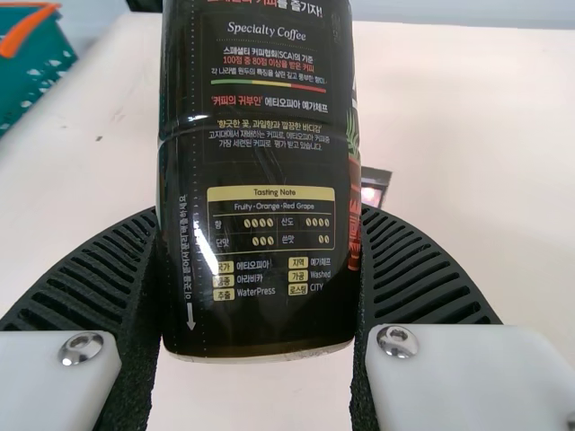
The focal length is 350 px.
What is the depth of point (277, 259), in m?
0.086
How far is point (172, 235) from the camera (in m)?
0.089
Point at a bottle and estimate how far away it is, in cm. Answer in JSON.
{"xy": [260, 166], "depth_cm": 8.6}
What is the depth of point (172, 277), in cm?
8.9
